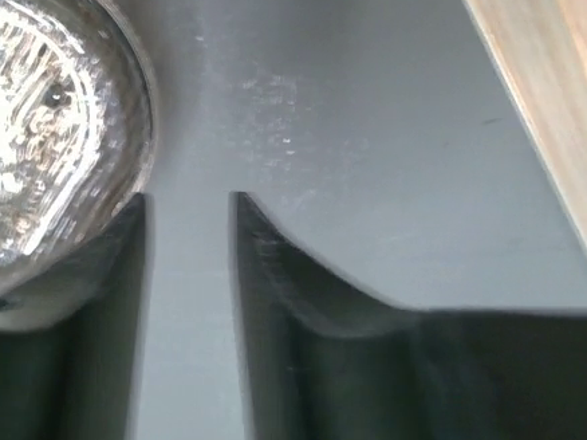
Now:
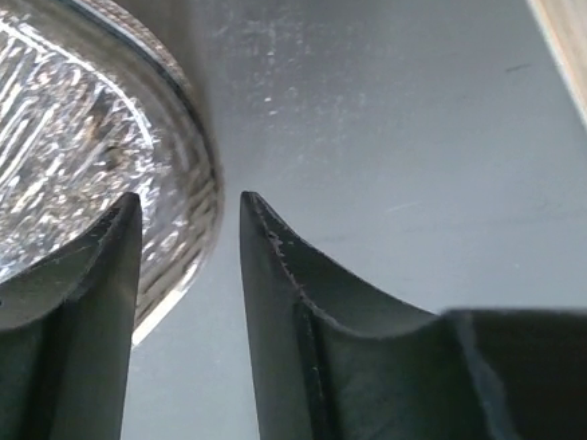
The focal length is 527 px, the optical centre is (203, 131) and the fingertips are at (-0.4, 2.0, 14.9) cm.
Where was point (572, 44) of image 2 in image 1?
[534, 103]
